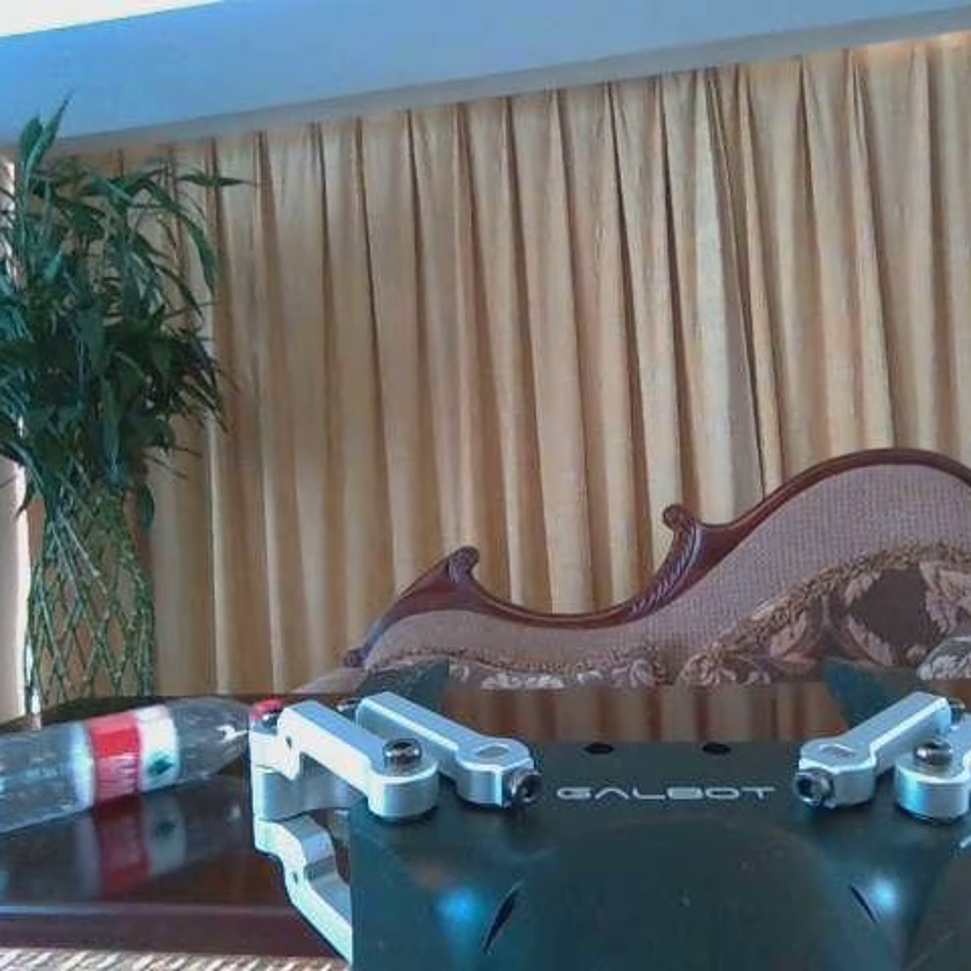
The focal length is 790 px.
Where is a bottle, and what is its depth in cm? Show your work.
Position in the image: (31, 777)
Edge pixels: (99, 717), (119, 796)
Size in pixels = √((119 - 99)² + (796 - 717)²) = 81 px
Physical size ≈ 5.9 cm
Distance = focal length × physical size / size in pixels = 790 × 5.9 / 81 = 57.5 cm
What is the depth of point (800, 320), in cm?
250.6
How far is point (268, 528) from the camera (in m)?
2.714
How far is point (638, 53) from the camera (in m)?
2.396
